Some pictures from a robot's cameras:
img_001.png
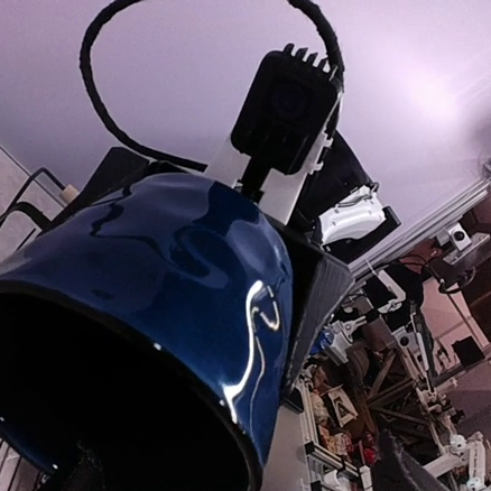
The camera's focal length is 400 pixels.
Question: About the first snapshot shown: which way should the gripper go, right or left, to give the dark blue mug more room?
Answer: right

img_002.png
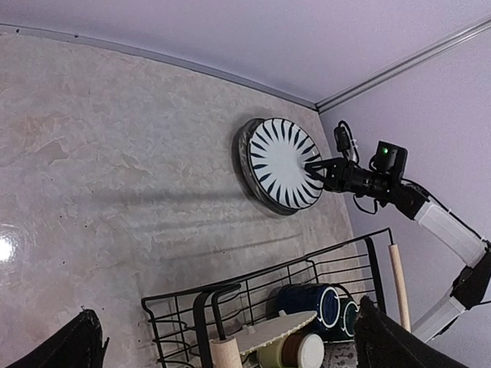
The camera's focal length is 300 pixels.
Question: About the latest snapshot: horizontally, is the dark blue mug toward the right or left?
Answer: right

